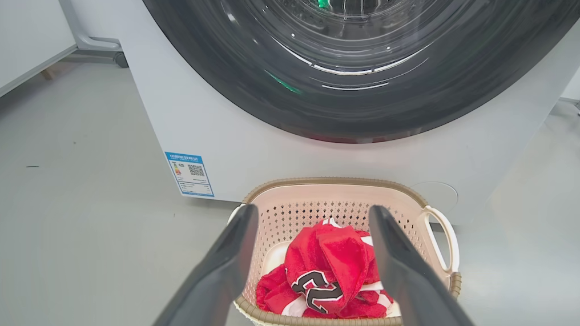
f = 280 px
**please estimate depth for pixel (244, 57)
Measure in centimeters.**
35.3 cm

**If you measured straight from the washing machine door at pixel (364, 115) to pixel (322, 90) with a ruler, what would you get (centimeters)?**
6.1 cm

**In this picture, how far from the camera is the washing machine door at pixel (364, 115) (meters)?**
0.352 m

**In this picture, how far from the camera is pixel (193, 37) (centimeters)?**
34.8 cm

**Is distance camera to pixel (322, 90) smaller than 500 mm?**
yes

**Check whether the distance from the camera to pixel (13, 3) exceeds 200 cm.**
no

